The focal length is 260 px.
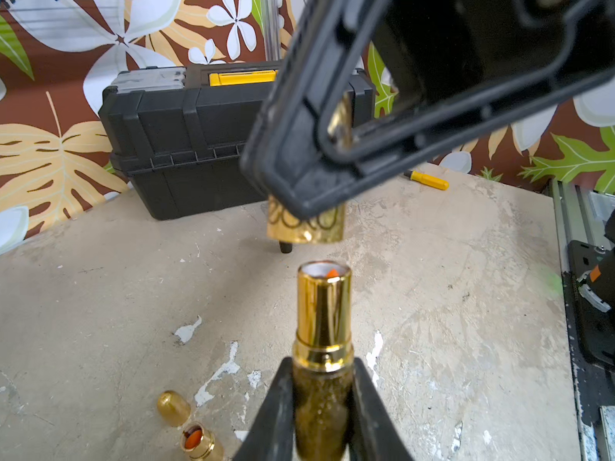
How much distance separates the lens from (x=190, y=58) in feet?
1.888

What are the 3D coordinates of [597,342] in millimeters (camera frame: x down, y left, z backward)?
(117, -323, -267)

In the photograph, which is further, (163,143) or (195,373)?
(163,143)

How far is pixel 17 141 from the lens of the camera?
0.417 meters

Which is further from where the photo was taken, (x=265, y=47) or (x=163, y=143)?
(x=265, y=47)

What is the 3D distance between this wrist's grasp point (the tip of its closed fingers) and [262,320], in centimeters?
23.2

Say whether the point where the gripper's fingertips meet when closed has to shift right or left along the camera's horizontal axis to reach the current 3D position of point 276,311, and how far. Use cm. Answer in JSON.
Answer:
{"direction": "left", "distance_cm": 4.4}

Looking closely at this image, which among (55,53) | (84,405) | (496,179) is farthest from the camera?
(496,179)

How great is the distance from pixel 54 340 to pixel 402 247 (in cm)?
44.5

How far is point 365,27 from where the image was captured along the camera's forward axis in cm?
4.4

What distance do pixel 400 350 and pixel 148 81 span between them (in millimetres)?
481

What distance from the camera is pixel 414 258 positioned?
14.79 inches

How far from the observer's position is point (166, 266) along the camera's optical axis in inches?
14.98

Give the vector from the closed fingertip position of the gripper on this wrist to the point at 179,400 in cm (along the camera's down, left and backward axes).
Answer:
(9.0, 11.8, -14.2)

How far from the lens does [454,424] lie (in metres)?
0.232

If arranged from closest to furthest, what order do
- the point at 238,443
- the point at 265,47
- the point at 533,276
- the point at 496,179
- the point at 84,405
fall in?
the point at 238,443, the point at 84,405, the point at 533,276, the point at 496,179, the point at 265,47

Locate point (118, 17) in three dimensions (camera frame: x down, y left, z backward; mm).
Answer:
(-340, 320, -458)

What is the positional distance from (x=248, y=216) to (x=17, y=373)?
30.4 centimetres

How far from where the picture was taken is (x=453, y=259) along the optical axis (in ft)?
1.219

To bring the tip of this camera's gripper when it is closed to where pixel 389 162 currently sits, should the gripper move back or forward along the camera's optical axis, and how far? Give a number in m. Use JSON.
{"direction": "back", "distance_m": 0.043}

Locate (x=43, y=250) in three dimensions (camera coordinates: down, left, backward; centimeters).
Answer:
(2.7, 39.2, -41.3)

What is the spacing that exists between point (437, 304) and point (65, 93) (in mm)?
638

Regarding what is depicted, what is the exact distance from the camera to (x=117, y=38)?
0.465m

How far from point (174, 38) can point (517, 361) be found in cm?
75.2

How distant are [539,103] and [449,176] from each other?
22.04 inches

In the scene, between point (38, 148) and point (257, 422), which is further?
point (38, 148)

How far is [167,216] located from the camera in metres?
0.447
